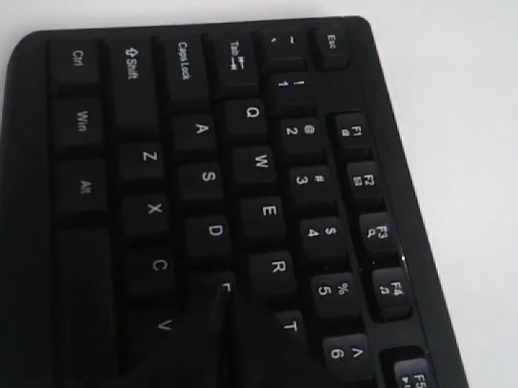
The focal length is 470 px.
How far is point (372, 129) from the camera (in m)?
0.172
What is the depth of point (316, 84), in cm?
17.6
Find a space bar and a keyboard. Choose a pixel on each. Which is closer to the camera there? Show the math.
Space bar: at (89, 357), depth ~ 13.7 cm
Keyboard: at (178, 159), depth ~ 16.0 cm
Compare the depths: 13.7 < 16.0
Answer: space bar
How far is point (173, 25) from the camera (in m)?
0.180
